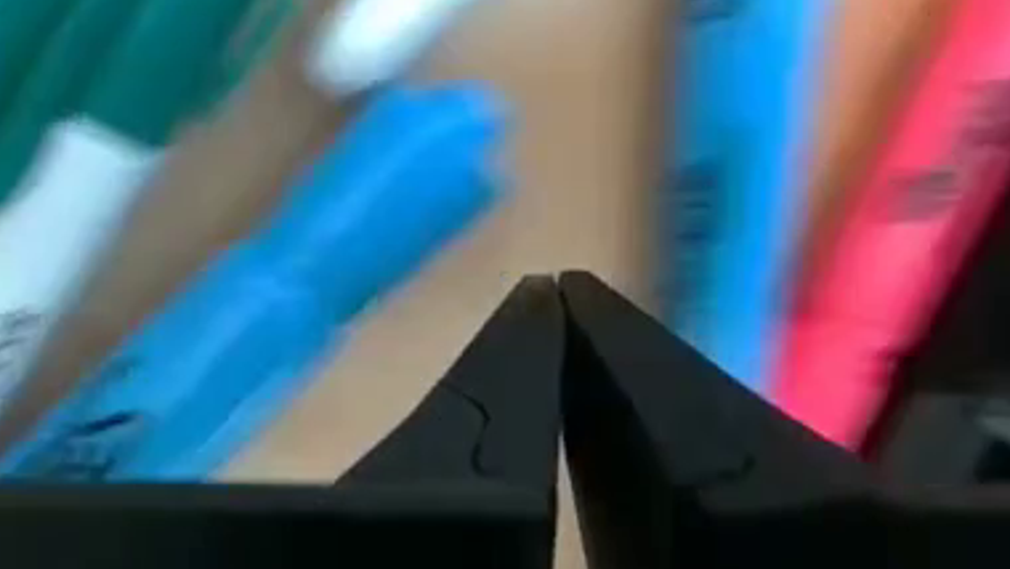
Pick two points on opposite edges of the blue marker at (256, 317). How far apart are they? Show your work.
Physical size ~ 1.7 cm
Opposite edges: (208, 267), (311, 374)
Apparent size = sqrt((311 - 208)**2 + (374 - 267)**2) = 149 px
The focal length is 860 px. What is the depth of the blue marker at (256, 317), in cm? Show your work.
Distance = focal length * physical size / apparent size = 860 * 1.7 / 149 = 9.8 cm
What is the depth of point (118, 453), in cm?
9.2
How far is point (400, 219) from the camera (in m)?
0.099
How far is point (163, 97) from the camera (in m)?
0.083
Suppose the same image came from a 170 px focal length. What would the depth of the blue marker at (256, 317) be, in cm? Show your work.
Distance = focal length * physical size / apparent size = 170 * 1.7 / 149 = 1.9 cm
